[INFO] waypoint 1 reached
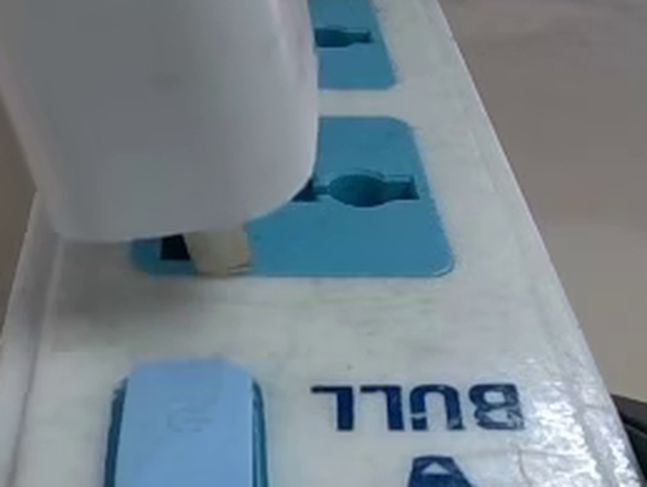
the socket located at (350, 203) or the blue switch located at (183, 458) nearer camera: The blue switch
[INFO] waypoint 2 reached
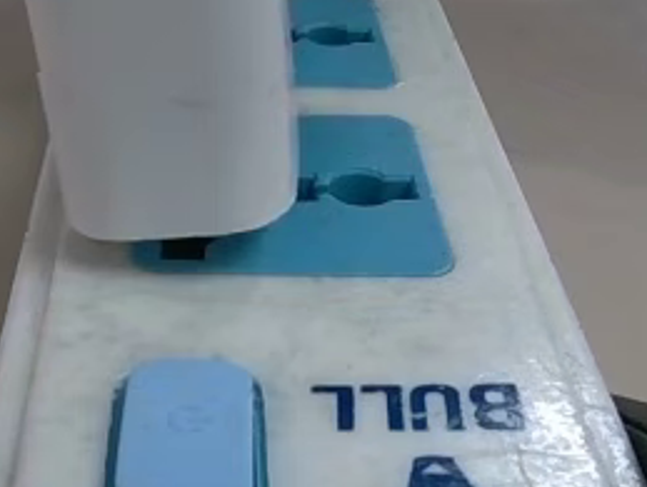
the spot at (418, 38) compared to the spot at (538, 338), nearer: The spot at (538, 338)
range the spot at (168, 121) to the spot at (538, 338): 1.6 in
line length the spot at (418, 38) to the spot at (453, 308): 2.7 in
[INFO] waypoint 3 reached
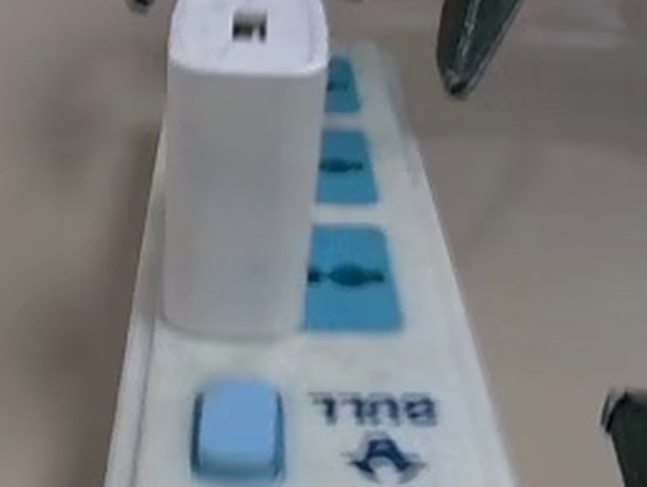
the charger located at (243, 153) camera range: 5.4 in
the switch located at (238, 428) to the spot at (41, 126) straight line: 7.3 in
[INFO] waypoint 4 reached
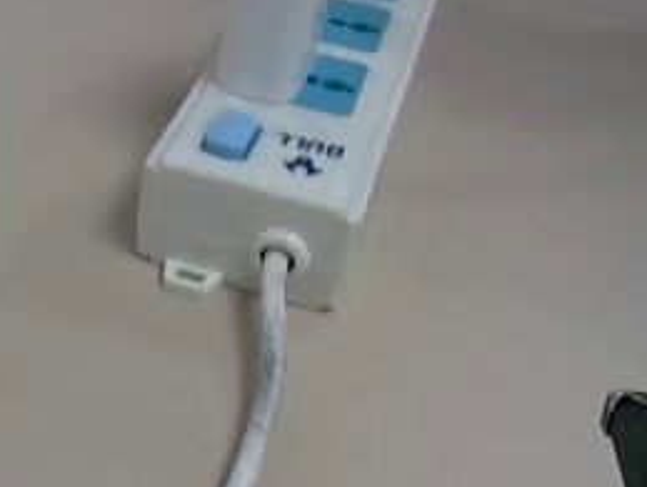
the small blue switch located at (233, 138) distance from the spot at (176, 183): 0.7 in
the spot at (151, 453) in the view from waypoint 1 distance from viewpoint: 3.0 in
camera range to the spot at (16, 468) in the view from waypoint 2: 3.1 in
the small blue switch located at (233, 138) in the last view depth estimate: 9.6 in
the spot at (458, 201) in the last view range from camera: 12.6 in
